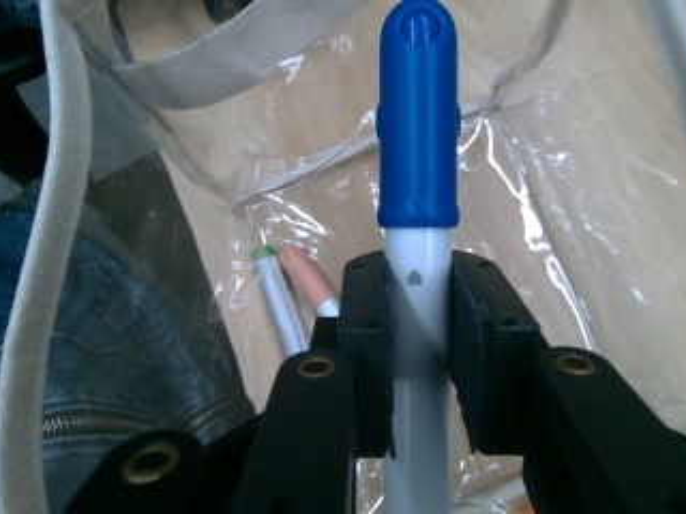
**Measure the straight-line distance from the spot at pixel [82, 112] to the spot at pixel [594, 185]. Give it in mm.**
305 millimeters

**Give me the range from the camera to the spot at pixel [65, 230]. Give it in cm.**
11.8 centimeters

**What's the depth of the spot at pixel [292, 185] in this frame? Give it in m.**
0.327 meters

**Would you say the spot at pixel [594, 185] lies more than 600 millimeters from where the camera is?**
no

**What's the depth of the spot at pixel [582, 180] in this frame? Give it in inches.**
12.2 inches

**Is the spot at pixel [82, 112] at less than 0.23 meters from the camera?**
yes

